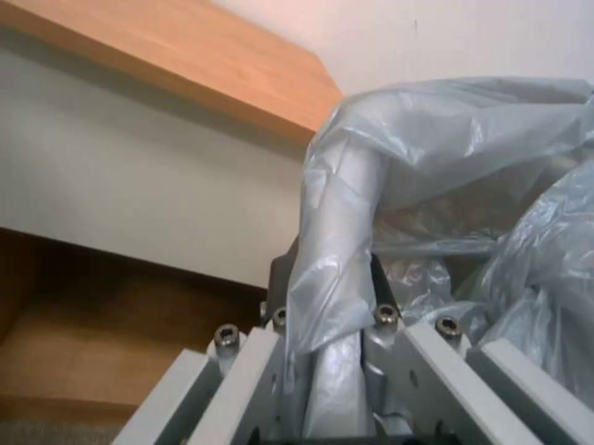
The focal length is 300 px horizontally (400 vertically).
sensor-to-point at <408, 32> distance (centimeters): 57.0
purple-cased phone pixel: Not in view
